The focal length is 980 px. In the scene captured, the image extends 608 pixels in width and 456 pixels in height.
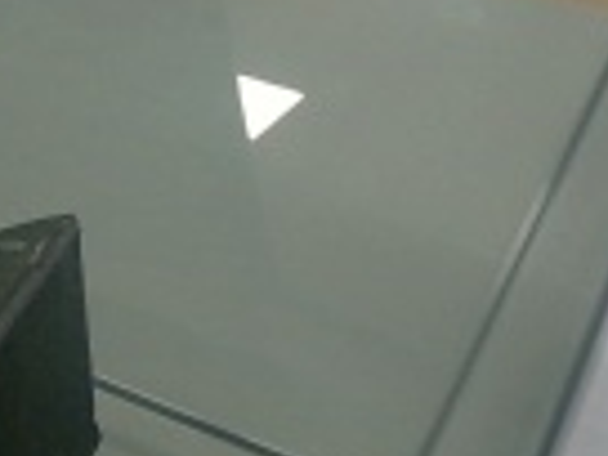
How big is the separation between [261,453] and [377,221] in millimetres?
39

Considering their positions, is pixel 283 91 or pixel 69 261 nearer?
pixel 69 261

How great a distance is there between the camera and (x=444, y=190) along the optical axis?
0.145m

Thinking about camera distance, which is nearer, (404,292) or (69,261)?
(69,261)

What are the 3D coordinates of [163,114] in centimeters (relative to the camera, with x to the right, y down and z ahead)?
(-2.3, -1.9, 16.3)

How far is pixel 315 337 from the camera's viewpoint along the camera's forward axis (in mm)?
137

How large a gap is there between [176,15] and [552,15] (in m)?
0.063

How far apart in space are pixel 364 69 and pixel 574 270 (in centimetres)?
4.8

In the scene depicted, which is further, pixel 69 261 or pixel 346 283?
pixel 346 283

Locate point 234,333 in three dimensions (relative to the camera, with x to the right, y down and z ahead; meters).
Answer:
(-0.010, 0.015, 0.139)

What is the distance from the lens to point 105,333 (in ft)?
0.469

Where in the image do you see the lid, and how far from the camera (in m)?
[109, 105], 0.166 m

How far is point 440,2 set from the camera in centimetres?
16.1

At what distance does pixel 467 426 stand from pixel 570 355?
17 mm

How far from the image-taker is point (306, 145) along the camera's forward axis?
15.4cm

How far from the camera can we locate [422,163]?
148 mm

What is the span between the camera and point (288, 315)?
5.50 inches

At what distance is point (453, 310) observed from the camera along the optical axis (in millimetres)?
135
